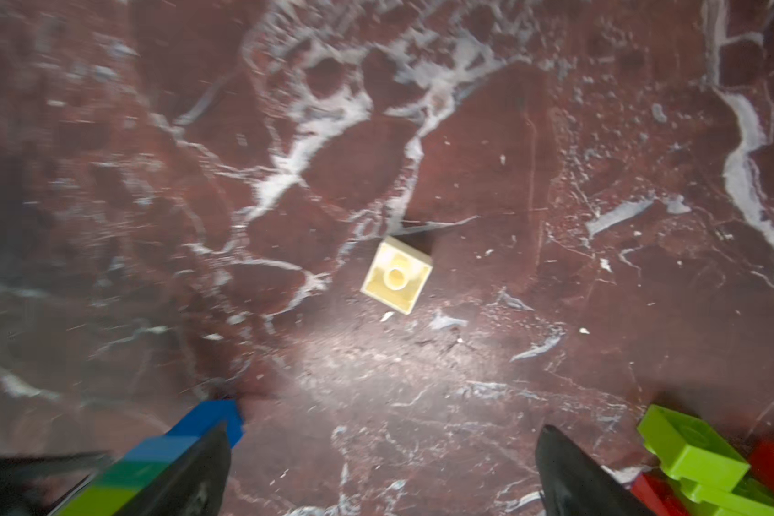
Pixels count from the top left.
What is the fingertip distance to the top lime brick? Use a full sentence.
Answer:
The top lime brick is located 18.9 centimeters from the end effector's fingertips.
